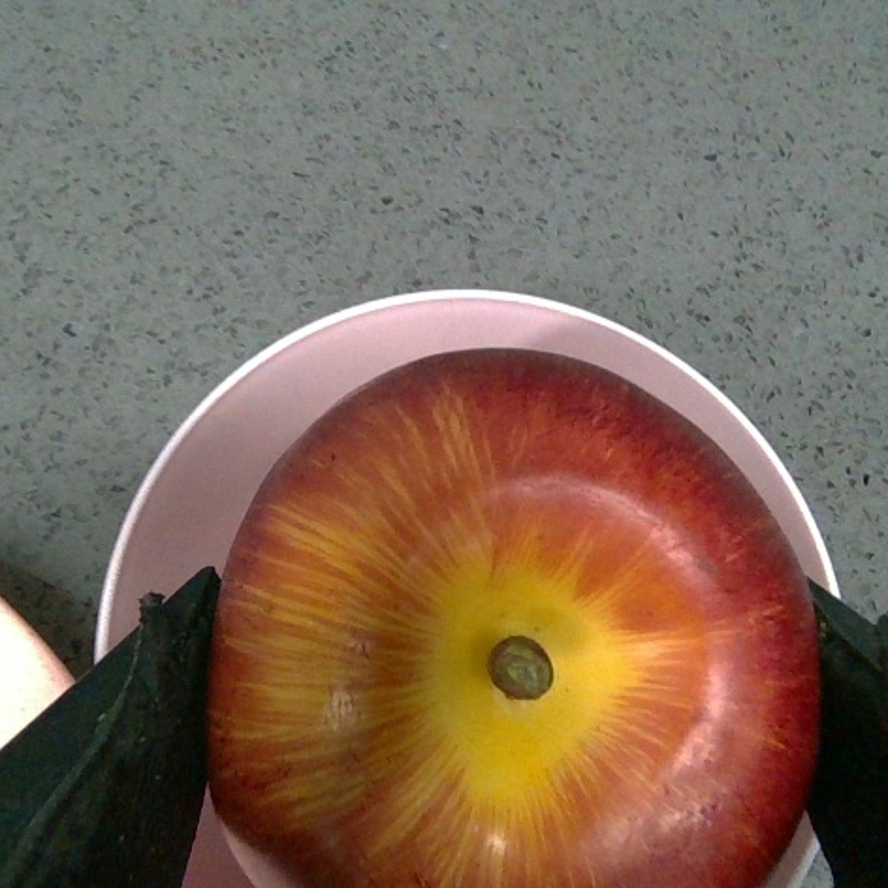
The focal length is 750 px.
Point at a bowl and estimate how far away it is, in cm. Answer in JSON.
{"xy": [202, 484], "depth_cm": 12.1}
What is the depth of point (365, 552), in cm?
7.6
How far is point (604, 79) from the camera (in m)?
0.216
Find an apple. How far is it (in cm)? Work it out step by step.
Location: (514, 668)
Edge pixels: (215, 626), (815, 626)
Size in pixels = 815 − 215 = 600 px
True size ≈ 6.4 cm
Depth = focal length × true size / size in pixels = 750 × 6.4 / 600 = 8.0 cm
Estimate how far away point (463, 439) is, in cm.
7.9
